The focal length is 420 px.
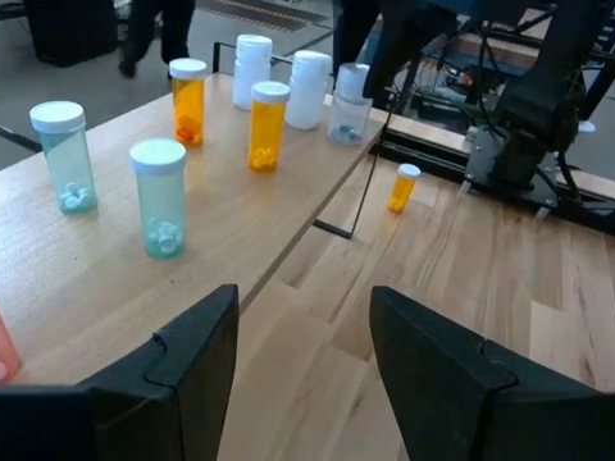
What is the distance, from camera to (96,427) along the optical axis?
33mm

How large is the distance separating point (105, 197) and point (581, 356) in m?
0.446

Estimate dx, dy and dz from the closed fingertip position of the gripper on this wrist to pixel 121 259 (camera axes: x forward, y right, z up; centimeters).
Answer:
(10.8, -10.2, 0.4)

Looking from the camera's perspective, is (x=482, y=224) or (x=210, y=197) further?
(x=482, y=224)

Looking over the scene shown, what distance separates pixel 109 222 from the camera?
0.239m

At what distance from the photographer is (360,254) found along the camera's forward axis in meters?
0.483

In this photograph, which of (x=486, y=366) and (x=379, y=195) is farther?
(x=379, y=195)

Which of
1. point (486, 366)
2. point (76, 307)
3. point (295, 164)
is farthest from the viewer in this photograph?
point (295, 164)

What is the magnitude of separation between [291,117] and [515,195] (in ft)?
1.263

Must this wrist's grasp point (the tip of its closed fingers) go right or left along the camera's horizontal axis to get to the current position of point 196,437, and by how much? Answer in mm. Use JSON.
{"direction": "left", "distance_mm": 19}

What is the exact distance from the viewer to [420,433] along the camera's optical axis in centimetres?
8.2

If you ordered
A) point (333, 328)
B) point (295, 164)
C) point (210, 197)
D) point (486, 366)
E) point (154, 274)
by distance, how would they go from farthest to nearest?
point (333, 328) → point (295, 164) → point (210, 197) → point (154, 274) → point (486, 366)

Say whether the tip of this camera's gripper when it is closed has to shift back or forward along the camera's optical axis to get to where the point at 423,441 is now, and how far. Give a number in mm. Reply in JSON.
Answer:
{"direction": "back", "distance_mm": 28}

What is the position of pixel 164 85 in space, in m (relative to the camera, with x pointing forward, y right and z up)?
(2.856, -1.010, 1.027)

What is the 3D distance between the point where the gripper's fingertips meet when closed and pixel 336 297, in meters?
0.319

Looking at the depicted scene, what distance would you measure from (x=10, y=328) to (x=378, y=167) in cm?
55.1

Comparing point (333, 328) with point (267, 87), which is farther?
point (333, 328)

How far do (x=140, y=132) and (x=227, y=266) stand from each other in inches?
6.65

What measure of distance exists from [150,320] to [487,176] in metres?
0.564

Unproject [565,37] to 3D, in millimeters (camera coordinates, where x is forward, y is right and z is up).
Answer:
(500, 296, 222)

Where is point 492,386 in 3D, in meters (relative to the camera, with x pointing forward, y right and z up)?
(0.062, 0.027, -0.023)

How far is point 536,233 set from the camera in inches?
22.54

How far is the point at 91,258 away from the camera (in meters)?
0.214

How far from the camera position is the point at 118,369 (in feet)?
0.197

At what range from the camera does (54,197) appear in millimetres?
247

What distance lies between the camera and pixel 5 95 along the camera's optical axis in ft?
7.920

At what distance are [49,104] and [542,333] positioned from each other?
1.528 feet
